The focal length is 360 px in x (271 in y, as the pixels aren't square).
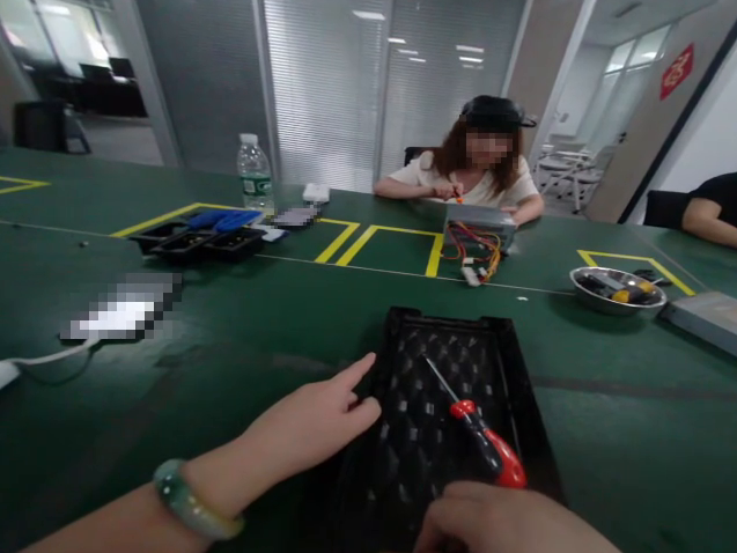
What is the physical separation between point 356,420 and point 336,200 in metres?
1.13

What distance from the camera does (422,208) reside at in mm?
1208

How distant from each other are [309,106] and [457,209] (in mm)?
3161

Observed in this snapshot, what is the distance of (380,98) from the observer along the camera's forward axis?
282.6cm

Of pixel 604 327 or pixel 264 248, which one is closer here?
pixel 604 327

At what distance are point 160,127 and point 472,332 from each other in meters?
4.84

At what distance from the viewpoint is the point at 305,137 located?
3.51 m

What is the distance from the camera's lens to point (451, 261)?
0.74 metres

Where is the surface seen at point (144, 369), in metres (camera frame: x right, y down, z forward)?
(-0.239, 0.136, 0.443)

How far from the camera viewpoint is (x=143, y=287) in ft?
2.02

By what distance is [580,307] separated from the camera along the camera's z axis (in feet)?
1.92

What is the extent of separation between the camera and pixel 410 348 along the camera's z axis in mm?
478

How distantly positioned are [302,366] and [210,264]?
1.229ft

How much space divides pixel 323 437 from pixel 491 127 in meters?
1.06

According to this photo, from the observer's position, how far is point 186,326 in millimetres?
531

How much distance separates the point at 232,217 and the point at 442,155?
726 mm

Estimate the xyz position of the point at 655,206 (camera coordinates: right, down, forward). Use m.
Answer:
(1.250, -0.405, 1.373)

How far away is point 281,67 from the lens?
305.7 centimetres

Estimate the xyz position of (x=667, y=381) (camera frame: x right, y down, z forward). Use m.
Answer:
(0.399, 0.186, 0.416)
